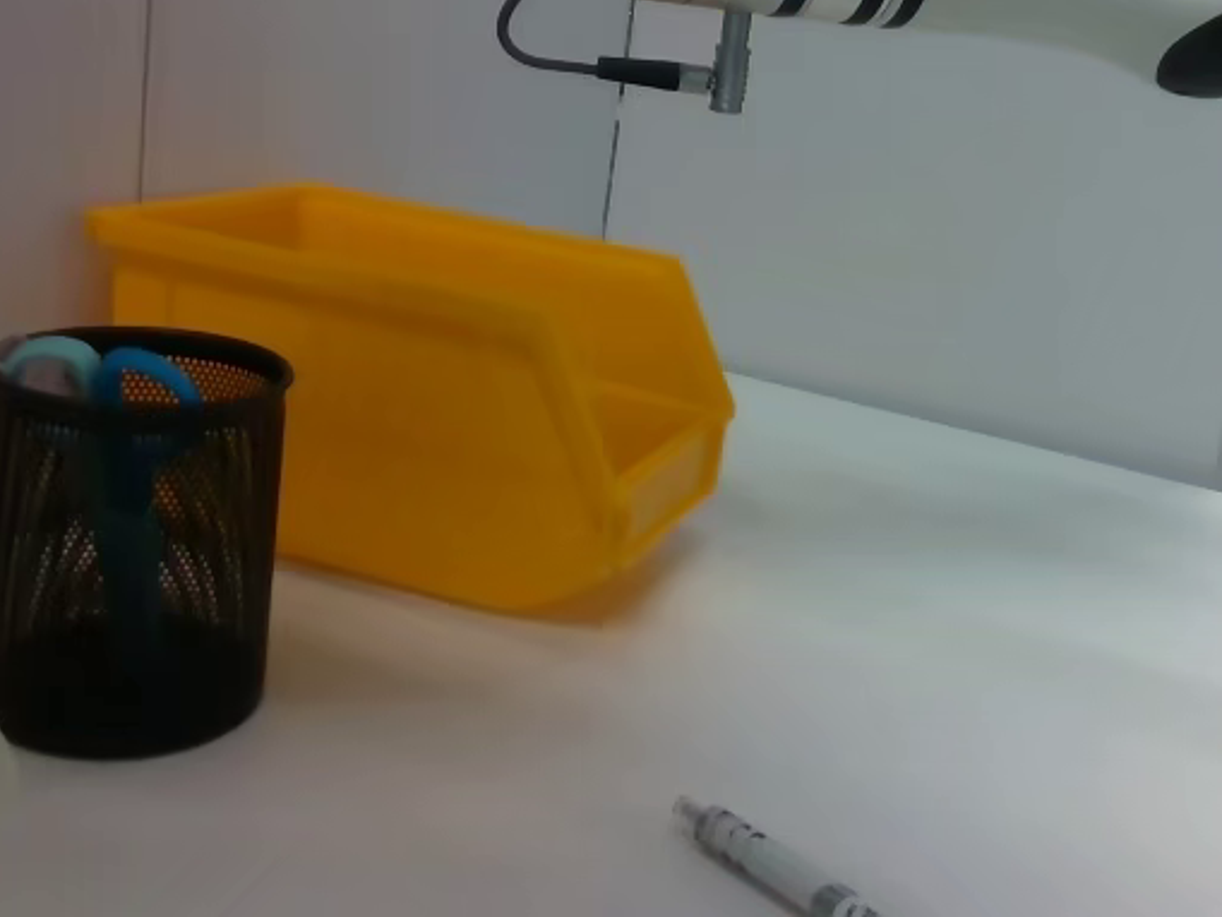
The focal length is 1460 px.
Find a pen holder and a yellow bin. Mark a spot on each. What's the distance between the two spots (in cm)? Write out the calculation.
Pen holder: at (135, 507), depth ≈ 39.2 cm
Yellow bin: at (507, 414), depth ≈ 50.7 cm
Difference across the image ≈ 8.3 cm
Depth difference = 50.7 - 39.2 = 11.5 cm
Distance = sqrt(difference across the image^2 + depth difference^2) = sqrt(8.3^2 + 11.5^2) = 14.2 cm
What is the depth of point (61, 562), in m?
0.393
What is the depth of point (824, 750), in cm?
47.5
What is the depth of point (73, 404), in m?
0.379
